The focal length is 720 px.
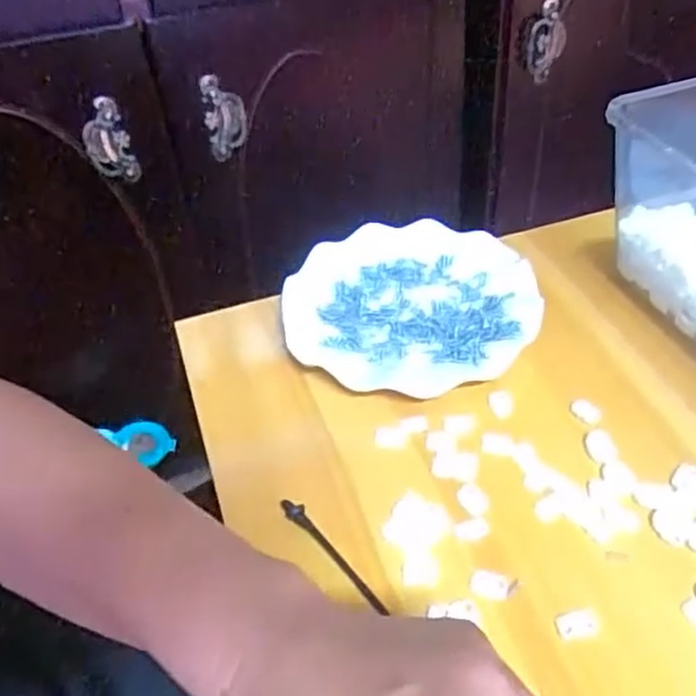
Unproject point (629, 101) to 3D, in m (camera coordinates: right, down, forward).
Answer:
(0.195, -0.171, 0.474)

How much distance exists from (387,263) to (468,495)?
0.221 metres

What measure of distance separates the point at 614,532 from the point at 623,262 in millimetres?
215

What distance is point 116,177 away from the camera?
0.719m

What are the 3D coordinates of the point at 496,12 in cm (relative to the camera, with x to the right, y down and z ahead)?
(16.8, -37.9, 77.8)

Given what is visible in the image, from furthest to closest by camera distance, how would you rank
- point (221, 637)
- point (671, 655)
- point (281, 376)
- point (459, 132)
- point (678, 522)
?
point (459, 132) → point (281, 376) → point (678, 522) → point (671, 655) → point (221, 637)

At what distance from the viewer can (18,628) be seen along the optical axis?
462 mm

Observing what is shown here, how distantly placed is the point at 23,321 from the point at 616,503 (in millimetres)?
561

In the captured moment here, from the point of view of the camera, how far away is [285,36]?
689 millimetres

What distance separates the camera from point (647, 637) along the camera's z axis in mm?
353

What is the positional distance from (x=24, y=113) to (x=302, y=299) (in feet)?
1.096

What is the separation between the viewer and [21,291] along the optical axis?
0.703 metres

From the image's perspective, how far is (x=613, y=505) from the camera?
1.344 feet

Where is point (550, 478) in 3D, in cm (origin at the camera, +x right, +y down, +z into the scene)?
(12.1, 7.7, 42.4)

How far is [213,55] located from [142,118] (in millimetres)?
94

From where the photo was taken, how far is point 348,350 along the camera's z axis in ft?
1.663

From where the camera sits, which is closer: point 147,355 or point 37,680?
point 37,680

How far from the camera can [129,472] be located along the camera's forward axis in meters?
0.335

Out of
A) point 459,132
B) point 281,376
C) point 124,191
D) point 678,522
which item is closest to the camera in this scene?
point 678,522

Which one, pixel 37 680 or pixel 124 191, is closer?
pixel 37 680

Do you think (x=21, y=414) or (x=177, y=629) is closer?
(x=177, y=629)

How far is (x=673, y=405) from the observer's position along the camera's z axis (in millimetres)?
509

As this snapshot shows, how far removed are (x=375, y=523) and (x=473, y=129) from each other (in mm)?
528
